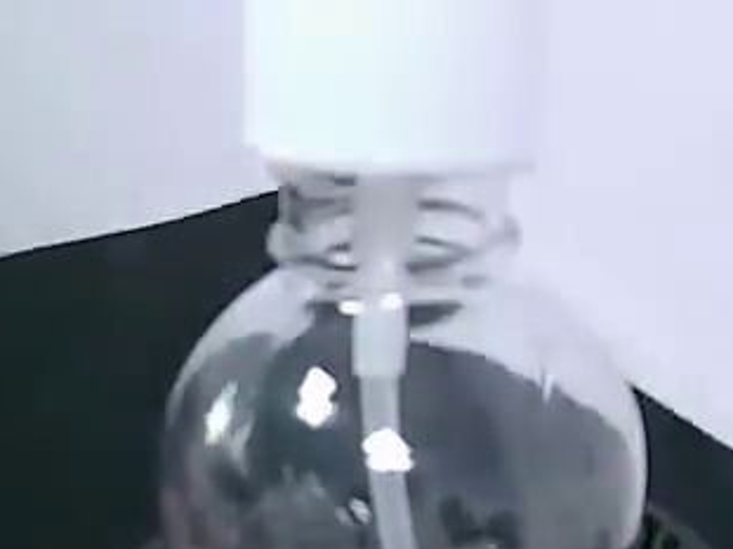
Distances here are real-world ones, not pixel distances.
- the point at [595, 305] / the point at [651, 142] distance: 0.08 metres
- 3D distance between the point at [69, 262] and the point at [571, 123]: 0.21 metres
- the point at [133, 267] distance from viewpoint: 0.44 metres
